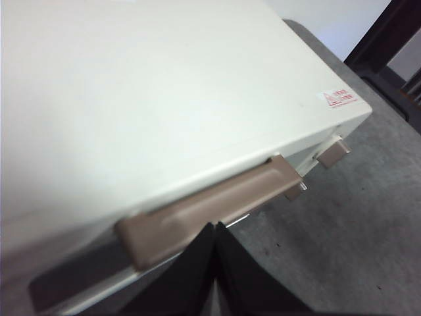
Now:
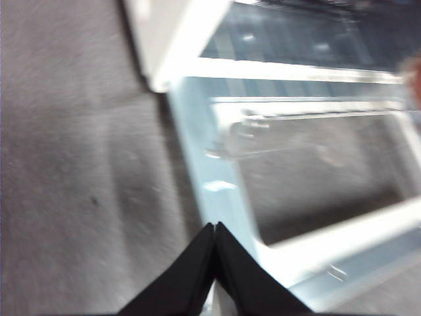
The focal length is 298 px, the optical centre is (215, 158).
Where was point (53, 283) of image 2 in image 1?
out of view
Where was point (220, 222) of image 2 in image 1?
on the gripper
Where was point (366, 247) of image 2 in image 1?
out of view
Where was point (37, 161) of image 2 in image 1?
out of view
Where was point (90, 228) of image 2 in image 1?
out of view
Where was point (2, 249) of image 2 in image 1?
out of view
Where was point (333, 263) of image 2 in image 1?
out of view
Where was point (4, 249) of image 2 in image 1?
out of view
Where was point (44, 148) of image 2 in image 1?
out of view
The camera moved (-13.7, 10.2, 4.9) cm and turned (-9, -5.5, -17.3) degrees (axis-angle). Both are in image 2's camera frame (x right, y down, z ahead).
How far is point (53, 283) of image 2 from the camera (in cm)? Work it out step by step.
Match in image 1: out of view, so can't triangulate
Estimated depth ≈ 16.7 cm
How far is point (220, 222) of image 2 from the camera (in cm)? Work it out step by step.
Match in image 1: it moves with the camera, so can't triangulate
Estimated depth ≈ 11.9 cm
